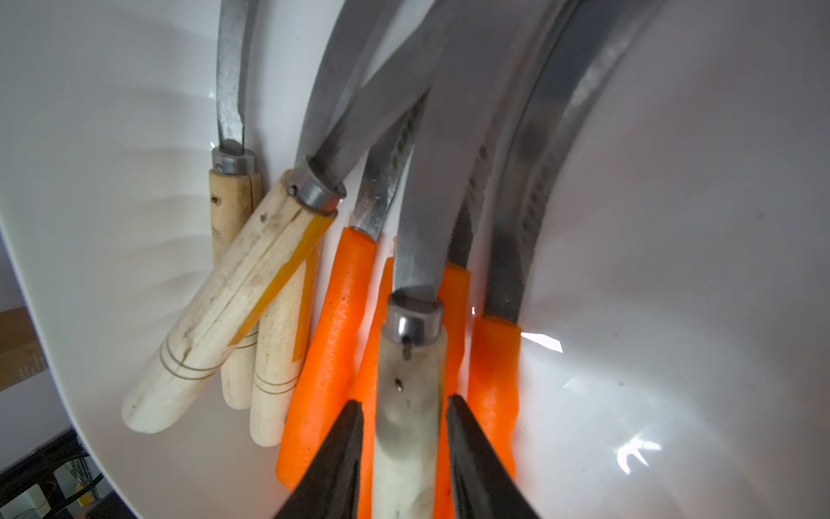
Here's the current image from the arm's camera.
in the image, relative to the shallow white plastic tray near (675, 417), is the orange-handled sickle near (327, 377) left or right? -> Left
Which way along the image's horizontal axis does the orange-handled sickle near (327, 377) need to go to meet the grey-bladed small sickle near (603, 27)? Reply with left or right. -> Right
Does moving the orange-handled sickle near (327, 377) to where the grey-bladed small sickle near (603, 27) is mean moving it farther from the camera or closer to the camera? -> Closer
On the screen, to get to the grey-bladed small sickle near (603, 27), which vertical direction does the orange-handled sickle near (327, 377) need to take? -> Up
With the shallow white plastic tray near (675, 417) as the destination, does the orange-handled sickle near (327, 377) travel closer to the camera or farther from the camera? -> Closer
